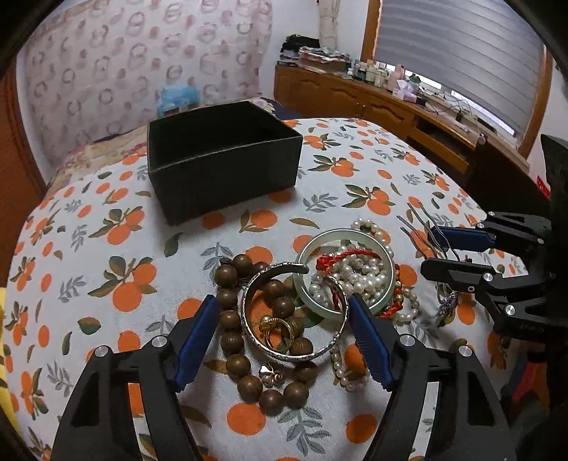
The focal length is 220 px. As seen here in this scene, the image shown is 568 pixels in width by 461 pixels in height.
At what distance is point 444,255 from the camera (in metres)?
0.17

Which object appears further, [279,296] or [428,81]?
[428,81]

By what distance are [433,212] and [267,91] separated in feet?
7.46

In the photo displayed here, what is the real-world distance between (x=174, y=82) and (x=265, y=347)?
212.8cm

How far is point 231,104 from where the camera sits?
22.5cm

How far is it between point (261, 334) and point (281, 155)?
0.14 meters

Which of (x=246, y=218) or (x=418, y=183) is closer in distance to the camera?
(x=246, y=218)

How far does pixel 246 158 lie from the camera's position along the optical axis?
159mm

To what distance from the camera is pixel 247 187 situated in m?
0.18

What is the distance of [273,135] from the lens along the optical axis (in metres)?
0.21

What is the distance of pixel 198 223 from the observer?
0.573 feet

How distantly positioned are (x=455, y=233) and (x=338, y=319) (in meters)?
0.11

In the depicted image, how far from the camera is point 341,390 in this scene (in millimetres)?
104

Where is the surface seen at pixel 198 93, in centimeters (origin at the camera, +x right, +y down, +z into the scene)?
(-76.5, -133.2, 152.8)

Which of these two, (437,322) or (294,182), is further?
(294,182)

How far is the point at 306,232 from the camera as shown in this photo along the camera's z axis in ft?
0.59

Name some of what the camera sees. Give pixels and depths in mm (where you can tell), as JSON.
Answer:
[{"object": "silver bangle", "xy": [295, 355]}, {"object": "open black box", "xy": [224, 160], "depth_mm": 150}, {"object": "pale green bangle", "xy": [346, 273]}, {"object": "table", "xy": [107, 284], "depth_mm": 128}]

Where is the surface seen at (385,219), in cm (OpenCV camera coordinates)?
(10.2, -2.2, 20.1)
